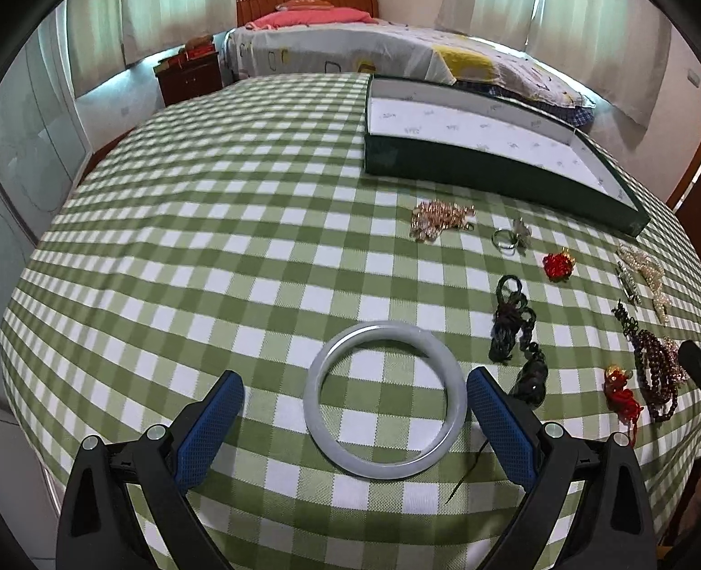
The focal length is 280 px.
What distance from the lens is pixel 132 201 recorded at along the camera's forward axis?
0.634 ft

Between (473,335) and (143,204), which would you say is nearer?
(473,335)

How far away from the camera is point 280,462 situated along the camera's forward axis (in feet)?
0.307

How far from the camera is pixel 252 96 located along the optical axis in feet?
1.085

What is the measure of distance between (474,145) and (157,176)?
12.70 inches

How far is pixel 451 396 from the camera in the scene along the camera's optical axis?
109 mm

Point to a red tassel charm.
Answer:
(621,391)

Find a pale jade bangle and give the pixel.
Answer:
(385, 399)

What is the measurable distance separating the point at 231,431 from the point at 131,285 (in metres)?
0.119

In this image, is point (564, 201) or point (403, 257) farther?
point (564, 201)

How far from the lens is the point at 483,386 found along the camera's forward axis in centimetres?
9.3

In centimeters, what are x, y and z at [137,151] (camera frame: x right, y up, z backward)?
(-28.7, 18.3, -25.8)

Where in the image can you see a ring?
[511,237]

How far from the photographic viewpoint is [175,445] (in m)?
0.061

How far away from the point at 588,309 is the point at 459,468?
0.140 m

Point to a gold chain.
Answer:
(440,219)

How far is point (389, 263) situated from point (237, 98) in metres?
0.386

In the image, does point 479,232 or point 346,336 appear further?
point 479,232

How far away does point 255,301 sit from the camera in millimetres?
137

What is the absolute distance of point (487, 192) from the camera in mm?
197

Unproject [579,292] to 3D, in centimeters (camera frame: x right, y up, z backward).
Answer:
(15.9, -0.4, -14.5)
